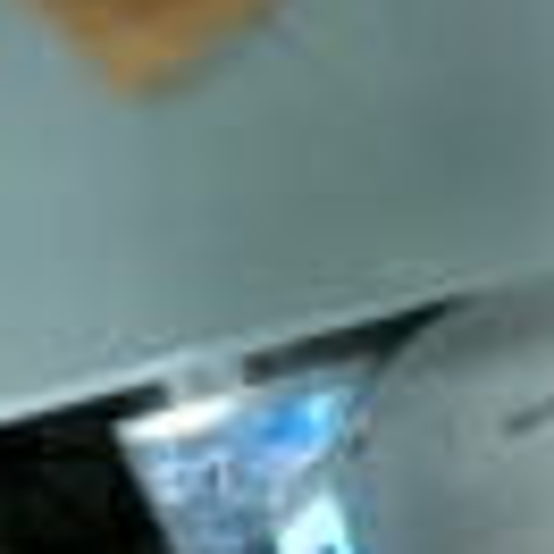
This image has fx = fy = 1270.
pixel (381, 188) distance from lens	18.8 cm.
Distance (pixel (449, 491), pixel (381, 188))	13.7 cm.
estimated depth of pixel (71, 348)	20.1 cm.
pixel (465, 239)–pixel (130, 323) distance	5.4 cm.
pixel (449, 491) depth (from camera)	30.6 cm.
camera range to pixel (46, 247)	18.9 cm.
